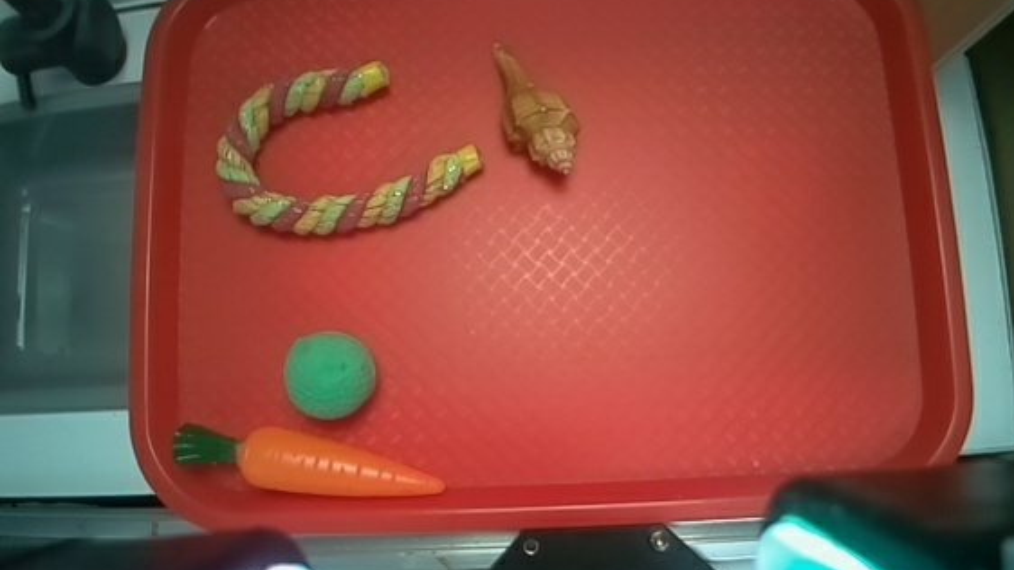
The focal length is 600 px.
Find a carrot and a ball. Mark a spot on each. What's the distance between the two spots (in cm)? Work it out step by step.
Carrot: at (327, 462), depth ≈ 25.9 cm
Ball: at (329, 376), depth ≈ 24.6 cm
Offset across the image ≈ 3.9 cm
Depth offset = 25.9 − 24.6 = 1.3 cm
Total distance = √(offset across the image² + depth offset²) = √(3.9² + 1.3²) = 4.1 cm
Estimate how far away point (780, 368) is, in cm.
29.0
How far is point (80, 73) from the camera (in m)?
0.29
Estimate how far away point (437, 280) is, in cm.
28.9
